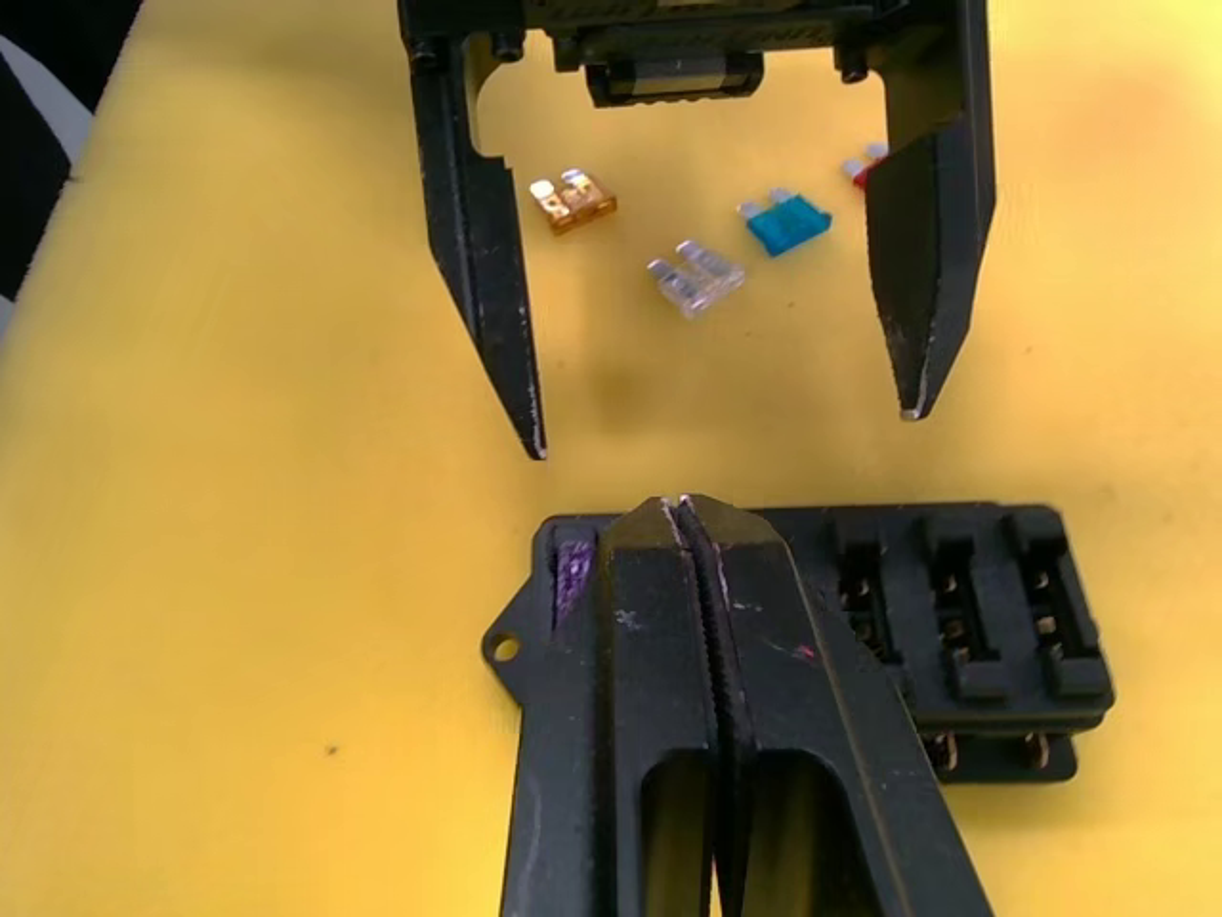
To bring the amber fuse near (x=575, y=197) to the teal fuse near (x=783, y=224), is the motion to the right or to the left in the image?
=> right
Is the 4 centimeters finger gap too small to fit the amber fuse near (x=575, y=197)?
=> no
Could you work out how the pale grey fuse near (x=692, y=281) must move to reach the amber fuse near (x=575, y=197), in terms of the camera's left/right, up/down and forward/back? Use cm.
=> 2.9 centimeters to the left, 2.4 centimeters up and 0.8 centimeters forward
